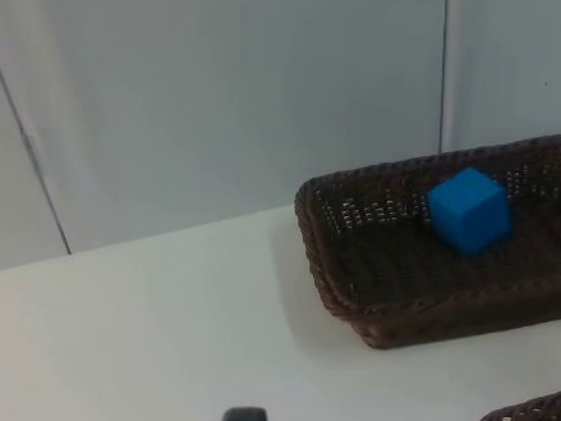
Question: Determine whether the point at <354, 60> is positioned at a distance of less than 30 cm from the camera.
Answer: No

Question: I need the actual distance from the point at <0, 67> to the blue cube seen at <468, 209>, not the on-screen one. [cm] Leave out the unit.
Answer: 41.2

Question: Between the point at <320, 402> and the point at <217, 127>, how much farther out is the latter? [cm] Leave out the unit.
Answer: 12.6

Question: How far off is the blue cube seen at <468, 209> from whoever took this picture? [cm] Leave out the unit.
Answer: 68.0

